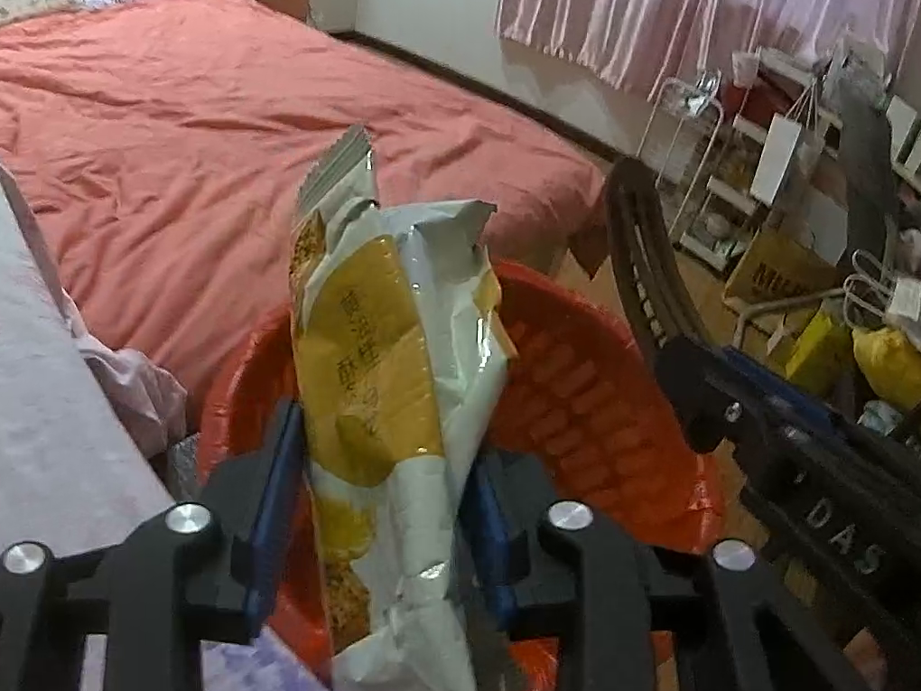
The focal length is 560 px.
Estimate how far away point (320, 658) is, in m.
0.17
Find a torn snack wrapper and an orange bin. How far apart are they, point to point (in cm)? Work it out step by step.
Torn snack wrapper: pixel (401, 345), depth: about 10.1 cm
Orange bin: pixel (581, 402), depth: about 35.9 cm
Offset across the image: about 15.2 cm
Depth offset = 35.9 - 10.1 = 25.8 cm
Straight-line distance = sqrt(offset across the image^2 + depth offset^2) = sqrt(15.2^2 + 25.8^2) = 29.9 cm
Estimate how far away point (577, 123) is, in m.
2.35
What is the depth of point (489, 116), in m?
1.19
